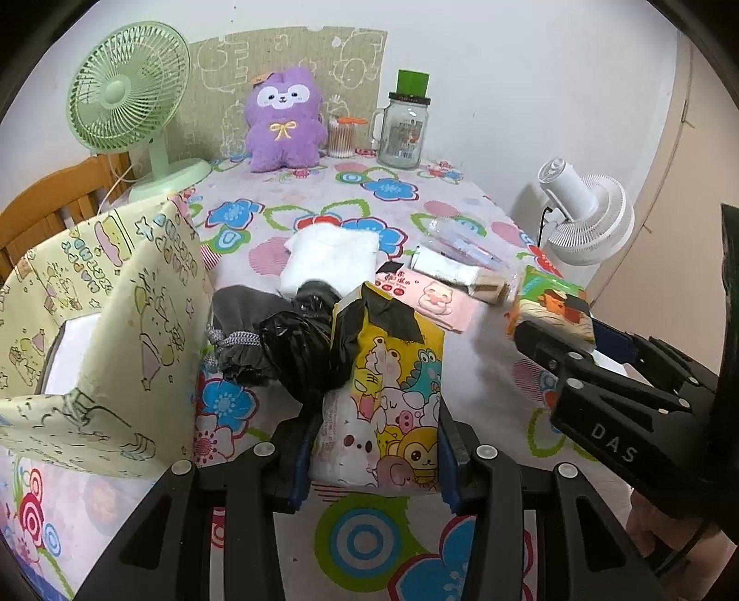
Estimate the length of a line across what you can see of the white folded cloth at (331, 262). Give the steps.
Real span ≈ 7.0 cm
Edges: (288, 257), (376, 269)
Span in pixels = √((376 - 288)² + (269 - 257)²) = 89 px
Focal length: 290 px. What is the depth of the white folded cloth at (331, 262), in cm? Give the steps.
Depth = focal length · real span / span in pixels = 290 · 7.0 / 89 = 22.8 cm
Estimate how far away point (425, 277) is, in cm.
23.7
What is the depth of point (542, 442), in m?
0.157
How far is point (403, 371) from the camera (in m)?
0.100
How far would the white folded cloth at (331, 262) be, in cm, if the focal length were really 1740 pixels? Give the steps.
Depth = focal length · real span / span in pixels = 1740 · 7.0 / 89 = 136.9 cm
